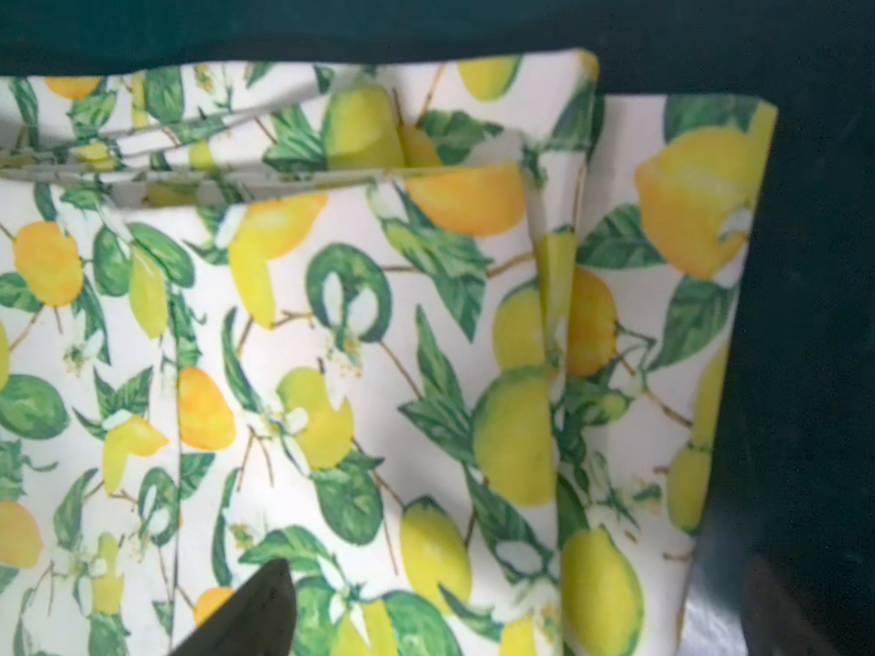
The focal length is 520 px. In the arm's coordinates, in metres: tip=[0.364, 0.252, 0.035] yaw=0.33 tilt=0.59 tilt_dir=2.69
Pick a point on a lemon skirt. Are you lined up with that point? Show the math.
Lemon skirt: pixel (317, 341)
Spot straight below the gripper: (523, 569)
Offset right in the picture ≈ -0.045 m
Offset up in the picture ≈ 0.040 m
Picture right, in the arm's axes = (cos(yaw), sin(yaw)) = (cos(0.33), sin(0.33)) = (0.946, 0.324)
Picture up, in the arm's axes = (-sin(yaw), cos(yaw)) = (-0.324, 0.946)
Move = offset right * picture right + offset up * picture up = -0.045 * (0.946, 0.324) + 0.040 * (-0.324, 0.946) = (-0.056, 0.023) m
New position = tip + move = (0.364, 0.252) + (-0.056, 0.023) = (0.308, 0.275) m
Length of the move = sqrt((-0.056)^2 + 0.023^2) = 0.061 m
Lined up (within 0.02 m)? 0.061 >= 0.02, so no
